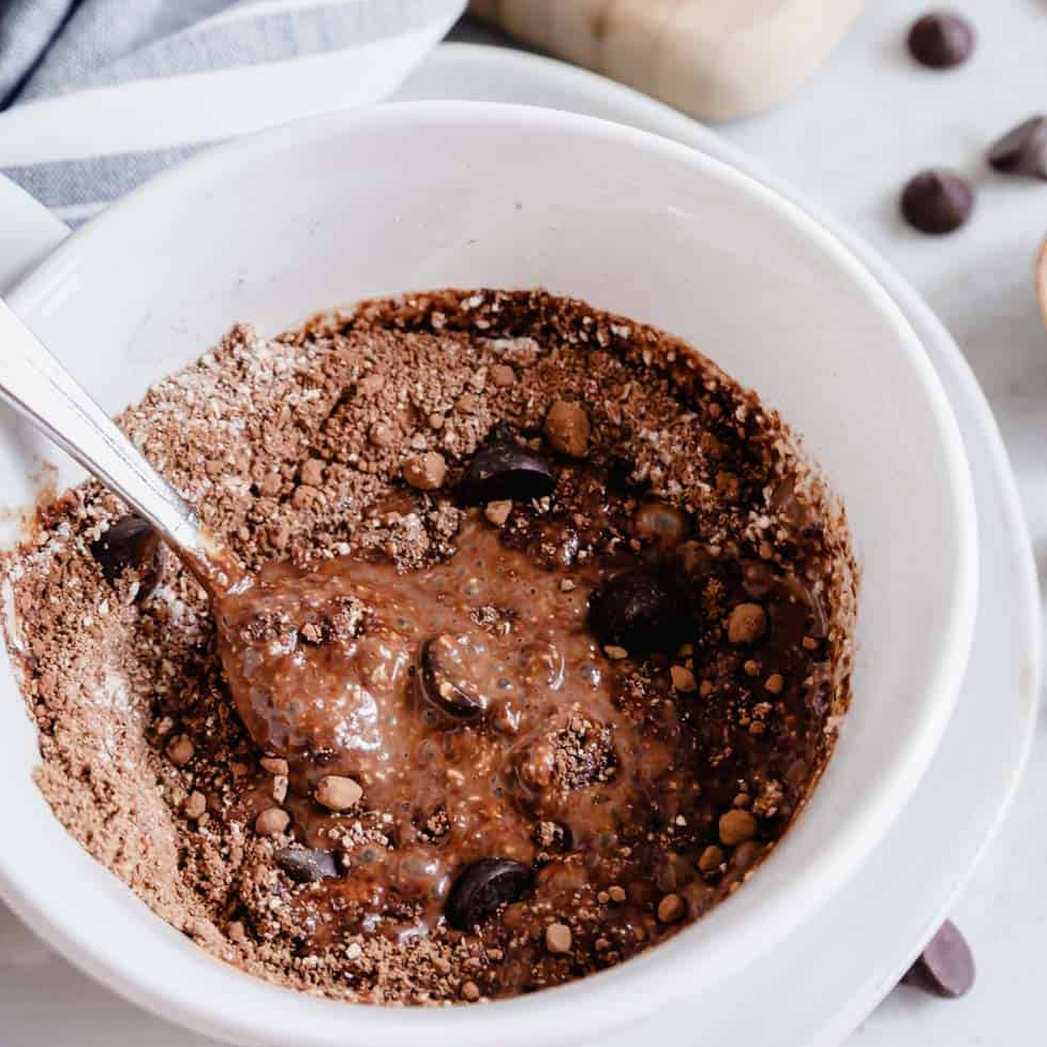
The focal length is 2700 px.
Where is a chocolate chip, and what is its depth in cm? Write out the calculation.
Position in the image: (504, 475)
Edge pixels: (453, 490), (550, 468)
Size in pixels = √((550 - 453)² + (490 - 468)²) = 99 px
Physical size ≈ 1.0 cm
Distance = focal length × physical size / size in pixels = 2700 × 1.0 / 99 = 27.3 cm
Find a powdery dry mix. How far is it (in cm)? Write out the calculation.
Position in the image: (514, 764)
Edge pixels: (35, 718), (854, 571)
Size in pixels = √((854 - 35)² + (718 - 571)²) = 832 px
Physical size ≈ 8.3 cm
Distance = focal length × physical size / size in pixels = 2700 × 8.3 / 832 = 26.9 cm
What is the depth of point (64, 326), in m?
0.258
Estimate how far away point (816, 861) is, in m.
0.240
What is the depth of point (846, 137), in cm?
34.9
